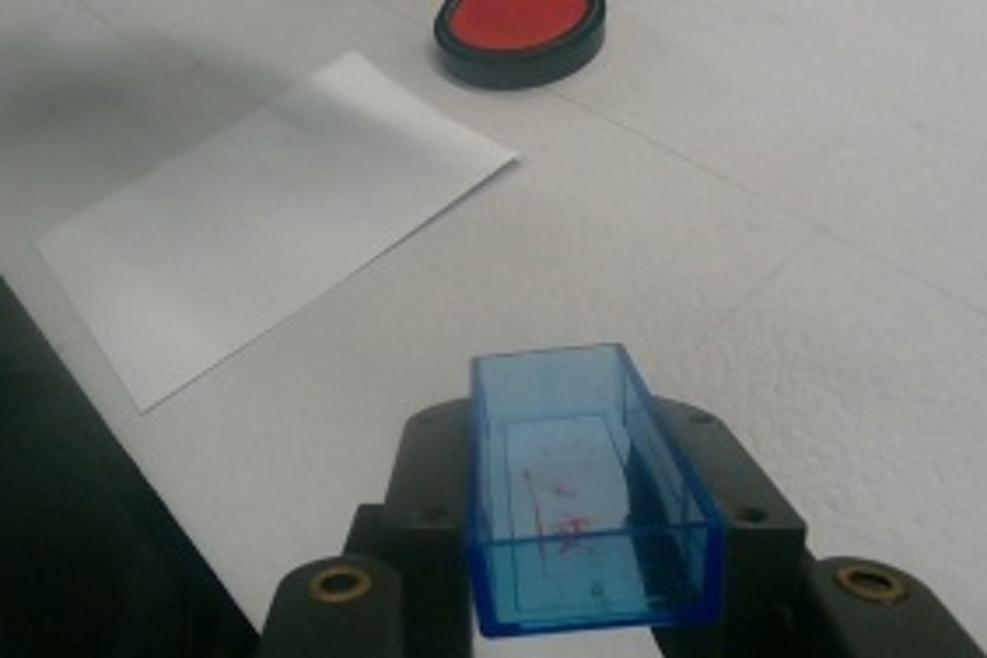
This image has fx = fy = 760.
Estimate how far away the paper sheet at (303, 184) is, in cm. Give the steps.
True size ~ 15.0 cm
Endpoints: (88, 328), (426, 103)
Apparent size = sqrt((426 - 88)**2 + (328 - 103)**2) = 406 px
Depth = focal length * true size / apparent size = 760 * 15.0 / 406 = 28.1 cm
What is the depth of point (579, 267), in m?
0.240
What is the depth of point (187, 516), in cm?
21.2
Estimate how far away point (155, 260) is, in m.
0.271
